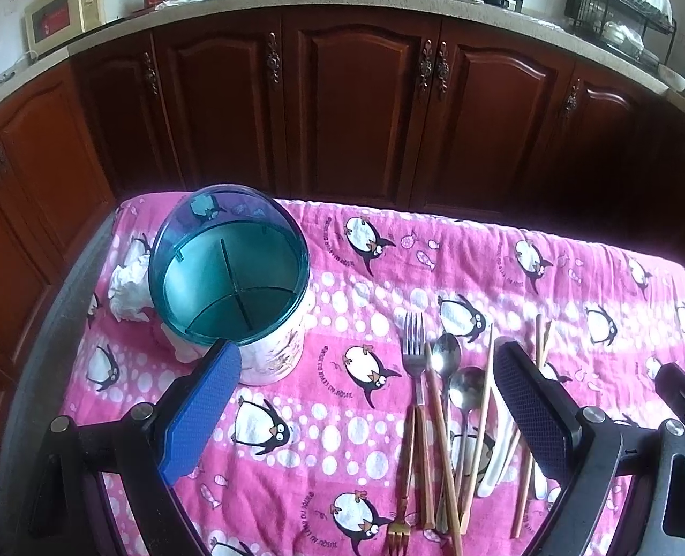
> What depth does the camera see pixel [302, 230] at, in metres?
Approximately 0.360m.
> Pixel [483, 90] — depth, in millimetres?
Approximately 727mm.
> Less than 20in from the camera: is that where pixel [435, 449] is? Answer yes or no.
Yes.
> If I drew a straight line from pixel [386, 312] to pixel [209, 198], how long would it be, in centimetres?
Approximately 20.5cm.
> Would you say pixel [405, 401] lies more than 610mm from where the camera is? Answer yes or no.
No.
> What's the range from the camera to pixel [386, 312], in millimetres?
Approximately 340mm.
